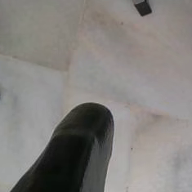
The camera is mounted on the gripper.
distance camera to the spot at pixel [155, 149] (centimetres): 66.1
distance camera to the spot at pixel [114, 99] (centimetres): 65.9
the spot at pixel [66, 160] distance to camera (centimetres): 6.9
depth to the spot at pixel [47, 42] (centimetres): 67.0
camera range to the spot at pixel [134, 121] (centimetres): 65.8
